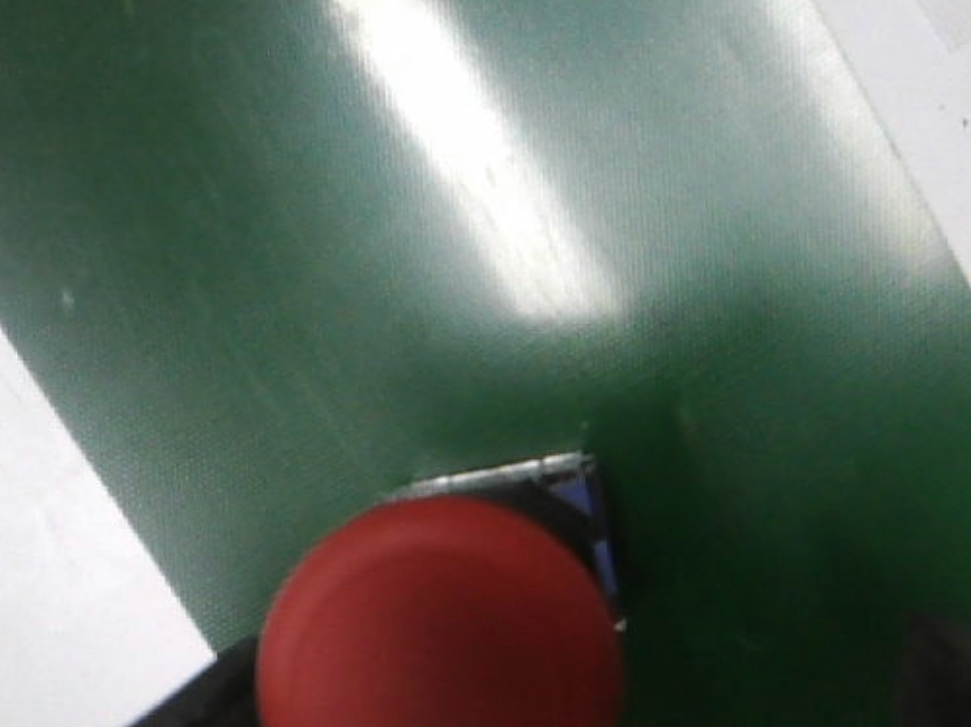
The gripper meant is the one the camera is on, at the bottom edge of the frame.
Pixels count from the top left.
Prompt: tool tip to the red button @ (x=438, y=685), distance please
Use centimeters.
Response: About 3.9 cm from the red button @ (x=438, y=685).

